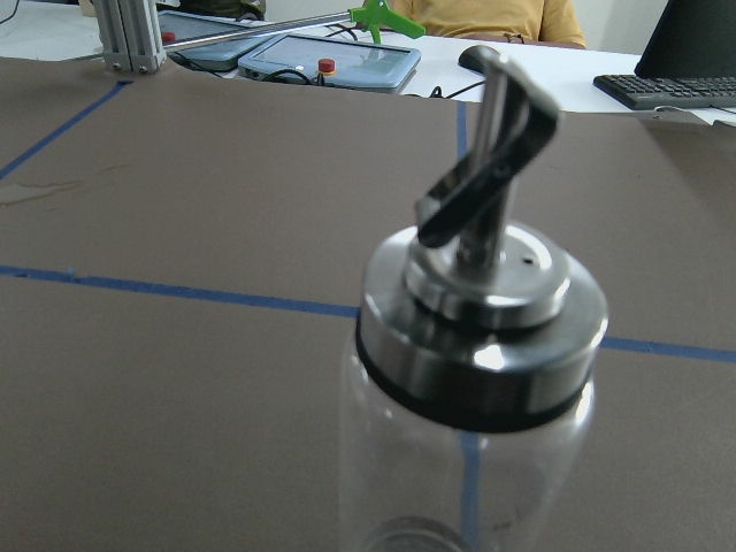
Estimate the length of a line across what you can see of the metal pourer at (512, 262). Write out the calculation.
Actual span ≈ 4.9 cm
Endpoints: (416, 209), (606, 314)
Span in the image = √((606 - 416)² + (314 - 209)²) = 217 px
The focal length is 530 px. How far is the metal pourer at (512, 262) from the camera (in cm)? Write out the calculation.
Distance from the camera = focal length × actual span / span in the image = 530 × 4.9 / 217 = 12.0 cm
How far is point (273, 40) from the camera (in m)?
1.04
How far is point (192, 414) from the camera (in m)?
0.28
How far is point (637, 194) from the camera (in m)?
0.49
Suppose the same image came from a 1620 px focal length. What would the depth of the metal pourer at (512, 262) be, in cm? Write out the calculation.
Distance from the camera = focal length × actual span / span in the image = 1620 × 4.9 / 217 = 36.6 cm
